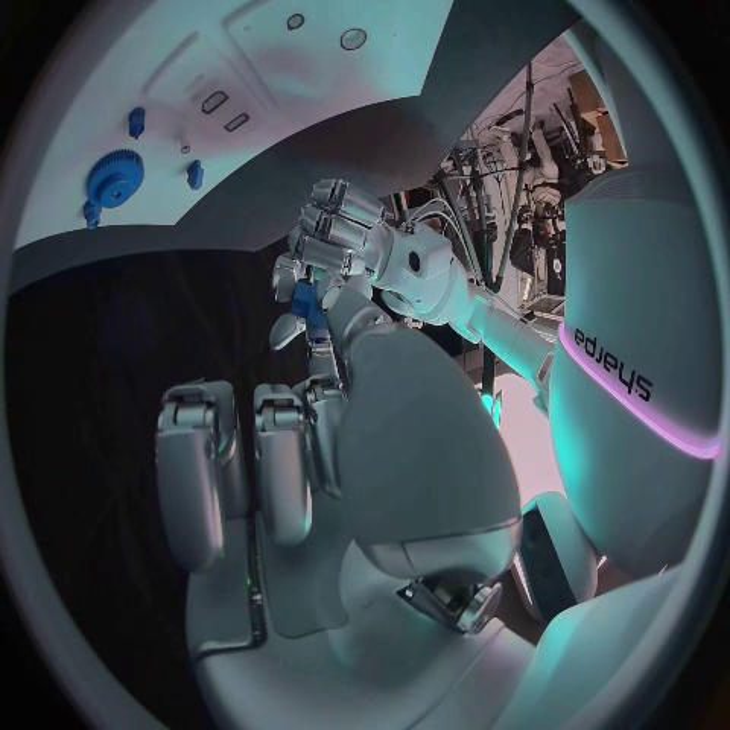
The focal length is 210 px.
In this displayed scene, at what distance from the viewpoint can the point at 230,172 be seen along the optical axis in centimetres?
19.8

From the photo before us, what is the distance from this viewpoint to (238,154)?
17.3 centimetres

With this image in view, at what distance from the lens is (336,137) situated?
226 millimetres

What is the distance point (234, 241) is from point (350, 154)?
0.370m

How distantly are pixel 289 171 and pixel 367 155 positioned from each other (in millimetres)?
142

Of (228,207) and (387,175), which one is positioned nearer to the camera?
(228,207)

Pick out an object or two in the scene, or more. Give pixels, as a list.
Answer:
- blue gear (110, 181)

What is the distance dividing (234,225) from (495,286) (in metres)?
0.777

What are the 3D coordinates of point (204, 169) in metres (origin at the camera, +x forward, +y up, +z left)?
(0.161, 0.189, 0.189)

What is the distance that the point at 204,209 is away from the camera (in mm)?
241

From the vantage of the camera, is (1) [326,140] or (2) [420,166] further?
(2) [420,166]

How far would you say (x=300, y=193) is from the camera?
1.224ft

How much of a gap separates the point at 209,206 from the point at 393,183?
452mm

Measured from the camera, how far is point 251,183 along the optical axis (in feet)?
0.831

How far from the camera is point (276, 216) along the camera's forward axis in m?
0.443

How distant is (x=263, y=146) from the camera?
183 mm

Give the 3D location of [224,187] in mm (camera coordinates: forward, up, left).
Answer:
(223, 212, 205)

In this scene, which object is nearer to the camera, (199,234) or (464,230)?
(199,234)
